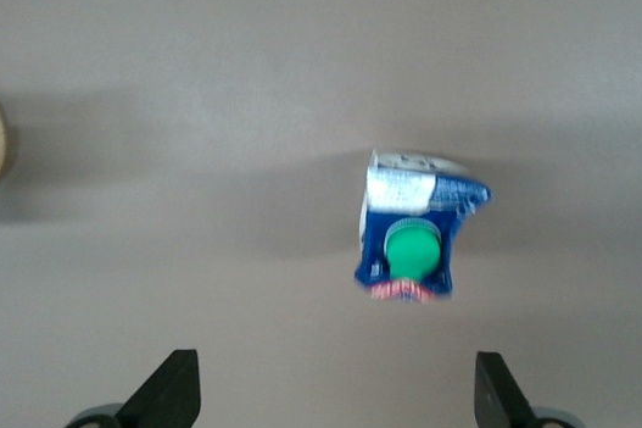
fingertips to the milk at (407, 239) along approach axis: 4 inches.
lateral correction for the milk at (407, 239): Right.
Wrist camera up/down from the gripper's centerline toward the milk at (407, 239): Up.
